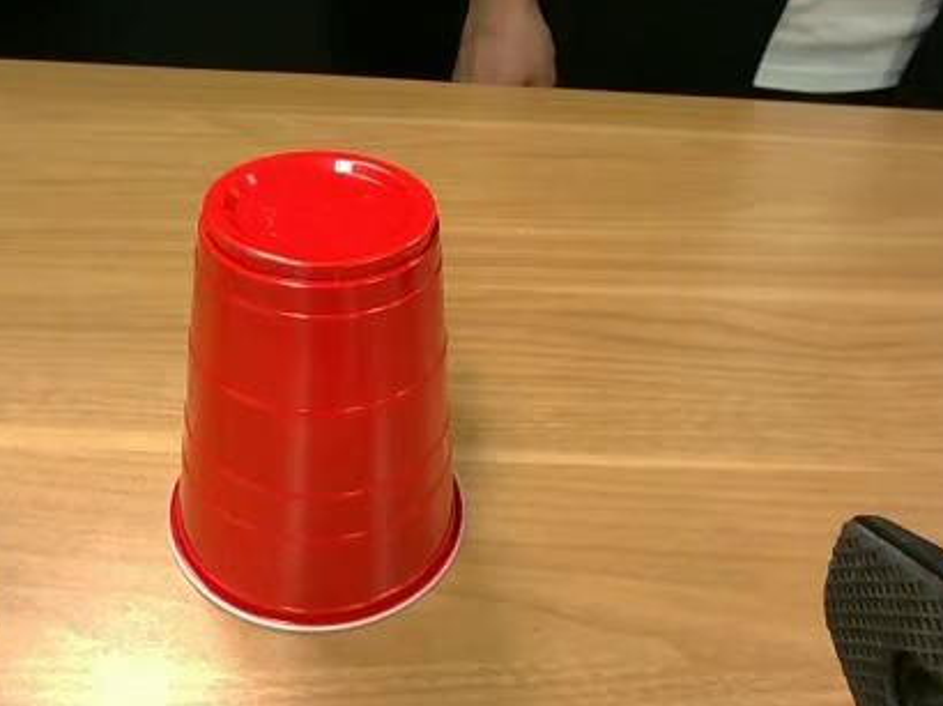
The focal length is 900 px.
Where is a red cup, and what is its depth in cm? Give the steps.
Pixel: (318, 507)
Endpoints: (316, 152), (316, 628)
Size in the image = 628 - 152 = 476 px
True size ≈ 13.6 cm
Distance = focal length · true size / size in the image = 900 · 13.6 / 476 = 25.7 cm
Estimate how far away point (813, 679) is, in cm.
25.3
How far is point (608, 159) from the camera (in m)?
0.534
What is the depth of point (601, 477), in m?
0.316
